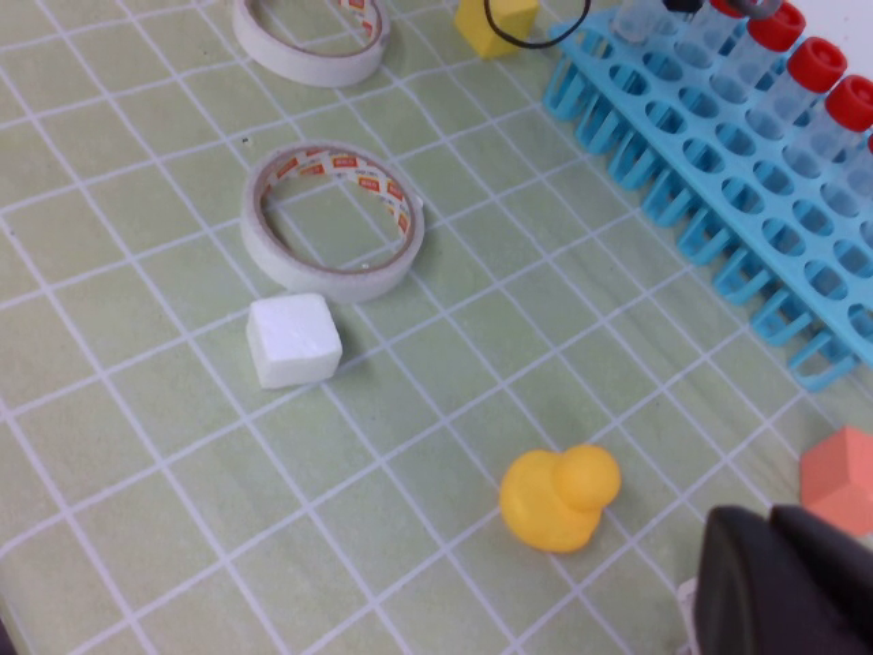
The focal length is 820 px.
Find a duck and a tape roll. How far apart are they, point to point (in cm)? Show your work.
Duck: at (555, 494), depth ≈ 36.5 cm
Tape roll: at (325, 157), depth ≈ 45.0 cm
Gap across the image ≈ 20.2 cm
Depth gap = 45.0 − 36.5 = 8.5 cm
Distance = √(gap across the image² + depth gap²) = √(20.2² + 8.5²) = 21.9 cm
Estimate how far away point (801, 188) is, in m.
0.500
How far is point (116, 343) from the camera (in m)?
0.370
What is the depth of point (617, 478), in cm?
36.2
